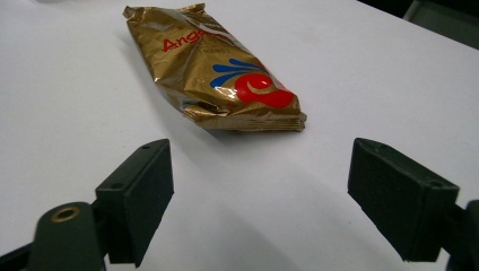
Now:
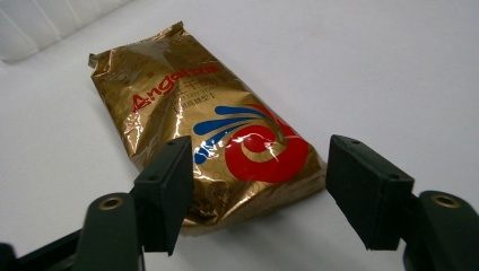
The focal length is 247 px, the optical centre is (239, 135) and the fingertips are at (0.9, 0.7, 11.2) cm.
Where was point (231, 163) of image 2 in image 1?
[238, 90]
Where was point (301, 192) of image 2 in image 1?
[283, 124]
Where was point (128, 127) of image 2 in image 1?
[156, 60]
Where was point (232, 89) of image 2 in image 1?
[242, 51]
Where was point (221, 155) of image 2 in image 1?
[232, 85]
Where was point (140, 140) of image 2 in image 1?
[166, 70]
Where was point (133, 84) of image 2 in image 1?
[165, 31]
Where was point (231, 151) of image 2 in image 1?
[239, 84]
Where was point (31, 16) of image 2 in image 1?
out of view
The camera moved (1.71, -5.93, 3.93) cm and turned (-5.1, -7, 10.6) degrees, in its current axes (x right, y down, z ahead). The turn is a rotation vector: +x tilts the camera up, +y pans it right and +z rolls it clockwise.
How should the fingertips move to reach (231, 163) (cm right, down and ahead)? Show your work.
Match in image 1: (238, 90)
Lens distortion: small
Corrected for the turn = (238, 90) rotated by (5.1, 7, -10.6) degrees = (258, 65)
Parallax in y = 65 - 163 = -98 px
Pixels from centre = 65 - 135 = -70 px
Depth = (focal length * move down - pixels from centre * move ahead) / parallax = (247 * (-5.93) - (-70) * 3.93) / (-98) = (-1464.71 - (-275.1)) / (-98) = -1189.61 / (-98) = 12.1 cm
Right of the camera = (x - centre x) * depth / focal length = (231 - 239) * 12.1 / 247 = -0.4 cm
Down from the camera = (y - centre y) * depth / focal length = (163 - 135) * 12.1 / 247 = 1.4 cm
From the fingertips = (right, down, depth) - fingertips = (-0.4, 1.4, 12.1) - (0.9, 0.7, 11.2) = (-1.3, 0.7, 0.9) cm
Between the fingers? maybe
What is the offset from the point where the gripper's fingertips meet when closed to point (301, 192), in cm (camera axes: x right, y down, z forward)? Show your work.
Match in image 1: (283, 124)
Lens distortion: small
Corrected for the turn = (283, 124) rotated by (5.1, 7, -10.6) degrees = (310, 90)
Parallax in y = 90 - 192 = -102 px
Pixels from centre = 90 - 135 = -45 px
Depth = (focal length * move down - pixels from centre * move ahead) / parallax = (247 * (-5.93) - (-45) * 3.93) / (-102) = (-1464.71 - (-176.85)) / (-102) = -1287.86 / (-102) = 12.6 cm
Right of the camera = (x - centre x) * depth / focal length = (301 - 239) * 12.6 / 247 = 3.2 cm
Down from the camera = (y - centre y) * depth / focal length = (192 - 135) * 12.6 / 247 = 2.9 cm
From the fingertips = (right, down, depth) - fingertips = (3.2, 2.9, 12.6) - (0.9, 0.7, 11.2) = (2.3, 2.2, 1.4) cm
Between the fingers? no
